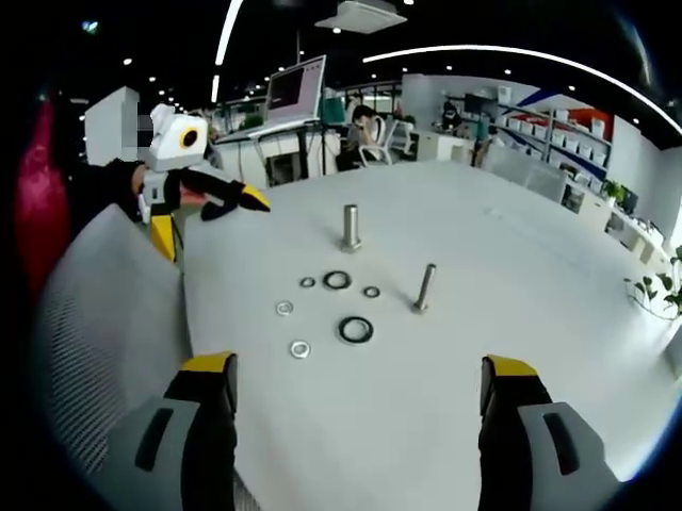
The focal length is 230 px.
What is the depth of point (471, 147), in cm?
291.2
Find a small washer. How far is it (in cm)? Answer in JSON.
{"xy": [330, 276], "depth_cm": 27.9}
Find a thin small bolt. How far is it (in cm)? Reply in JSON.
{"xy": [420, 306], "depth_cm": 23.1}
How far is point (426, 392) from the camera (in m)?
0.157
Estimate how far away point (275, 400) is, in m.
0.151
